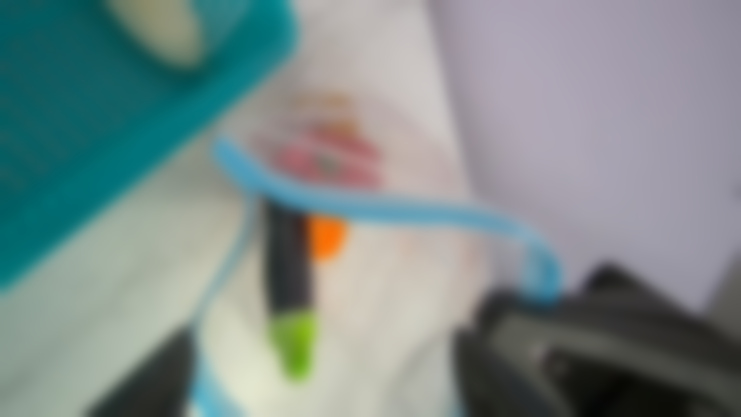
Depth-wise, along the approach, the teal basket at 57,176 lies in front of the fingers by 5.2 in.
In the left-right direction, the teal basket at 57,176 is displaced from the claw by 7.8 in left.
